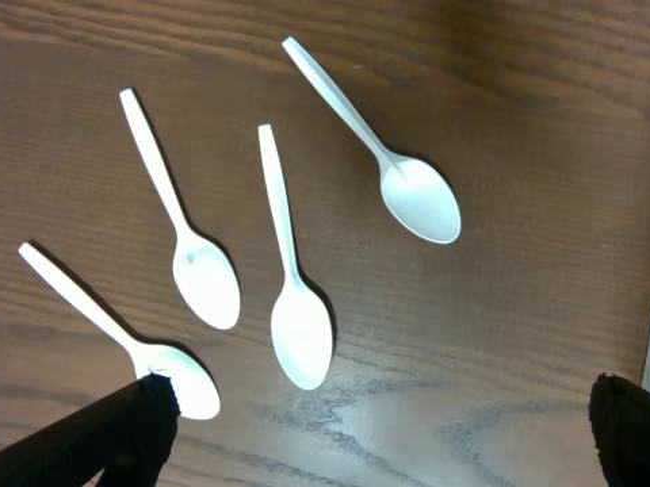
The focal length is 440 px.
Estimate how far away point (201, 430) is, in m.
0.283
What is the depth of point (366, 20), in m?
0.281
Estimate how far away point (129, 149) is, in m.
0.286
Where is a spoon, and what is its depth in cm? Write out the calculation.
Position in the image: (160, 359)
Edges: (19, 248), (217, 410)
Apparent span = sqrt((217 - 19)^2 + (410 - 248)^2) = 256 px
Physical span ≈ 16.9 cm
Distance from the camera = focal length * physical span / apparent span = 440 * 16.9 / 256 = 29.0 cm
